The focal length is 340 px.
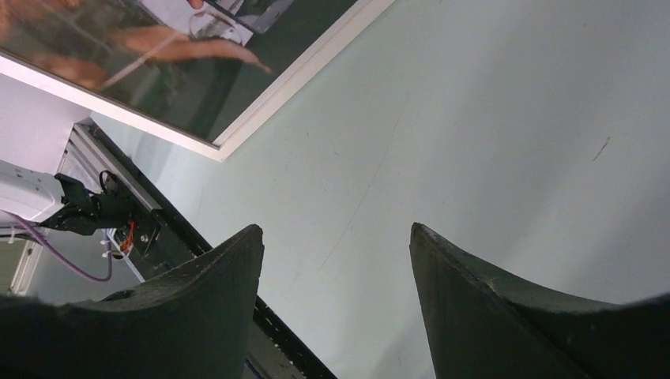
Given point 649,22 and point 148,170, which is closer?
point 649,22

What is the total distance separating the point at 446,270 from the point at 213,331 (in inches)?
2.62

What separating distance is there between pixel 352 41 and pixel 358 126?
0.380 ft

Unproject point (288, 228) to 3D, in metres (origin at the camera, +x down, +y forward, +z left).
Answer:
(0.053, 0.486, 0.070)

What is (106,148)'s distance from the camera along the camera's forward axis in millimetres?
736

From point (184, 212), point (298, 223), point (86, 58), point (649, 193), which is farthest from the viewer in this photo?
point (184, 212)

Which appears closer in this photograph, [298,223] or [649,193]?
[649,193]

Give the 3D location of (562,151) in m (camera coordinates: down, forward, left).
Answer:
(-0.039, 0.334, -0.223)

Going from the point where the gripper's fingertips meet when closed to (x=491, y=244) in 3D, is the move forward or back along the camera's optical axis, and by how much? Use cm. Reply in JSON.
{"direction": "forward", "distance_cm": 21.1}

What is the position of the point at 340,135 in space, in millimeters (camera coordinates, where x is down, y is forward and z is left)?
(-74, 453, -3)

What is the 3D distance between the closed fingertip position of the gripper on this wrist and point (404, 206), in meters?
0.269

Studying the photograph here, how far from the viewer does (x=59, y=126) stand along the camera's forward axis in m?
0.779

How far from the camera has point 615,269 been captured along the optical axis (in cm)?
31.0

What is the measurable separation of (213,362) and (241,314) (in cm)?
2.4

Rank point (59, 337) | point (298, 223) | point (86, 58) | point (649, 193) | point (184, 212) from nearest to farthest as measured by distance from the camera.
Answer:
point (59, 337) → point (649, 193) → point (86, 58) → point (298, 223) → point (184, 212)

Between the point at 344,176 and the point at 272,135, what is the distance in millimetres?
138

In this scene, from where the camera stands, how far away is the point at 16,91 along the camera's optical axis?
0.688 m

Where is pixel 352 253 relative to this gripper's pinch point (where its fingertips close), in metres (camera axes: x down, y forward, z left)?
(0.063, 0.286, -0.020)

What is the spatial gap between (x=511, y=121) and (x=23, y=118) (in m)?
0.934

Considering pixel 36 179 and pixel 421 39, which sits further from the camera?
pixel 36 179

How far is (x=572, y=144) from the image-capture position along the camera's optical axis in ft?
1.084

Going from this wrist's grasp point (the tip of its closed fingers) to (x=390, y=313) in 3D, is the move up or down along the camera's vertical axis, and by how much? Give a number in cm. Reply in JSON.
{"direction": "down", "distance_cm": 13.1}

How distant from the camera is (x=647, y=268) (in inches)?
11.78

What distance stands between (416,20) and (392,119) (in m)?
0.123

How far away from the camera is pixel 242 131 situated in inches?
20.44

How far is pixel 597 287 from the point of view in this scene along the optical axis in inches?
12.40

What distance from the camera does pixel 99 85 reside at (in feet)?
1.293
